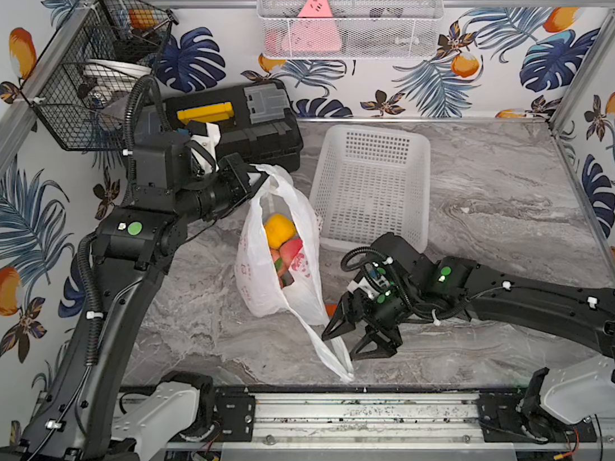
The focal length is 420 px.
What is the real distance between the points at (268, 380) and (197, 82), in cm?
78.8
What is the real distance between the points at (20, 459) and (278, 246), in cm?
54.2
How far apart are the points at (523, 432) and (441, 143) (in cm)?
70.4
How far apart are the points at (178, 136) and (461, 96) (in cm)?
90.3
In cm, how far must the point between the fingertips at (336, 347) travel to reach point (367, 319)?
11.0
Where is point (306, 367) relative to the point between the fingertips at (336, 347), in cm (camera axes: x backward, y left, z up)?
-9.8, 5.7, -8.2
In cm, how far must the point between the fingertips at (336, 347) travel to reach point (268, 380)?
18.4
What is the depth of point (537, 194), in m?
1.082
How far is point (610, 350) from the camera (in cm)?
42.9
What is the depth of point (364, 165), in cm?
112.5
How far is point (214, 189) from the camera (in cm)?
58.4
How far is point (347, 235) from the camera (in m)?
0.994
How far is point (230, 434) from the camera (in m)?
0.739
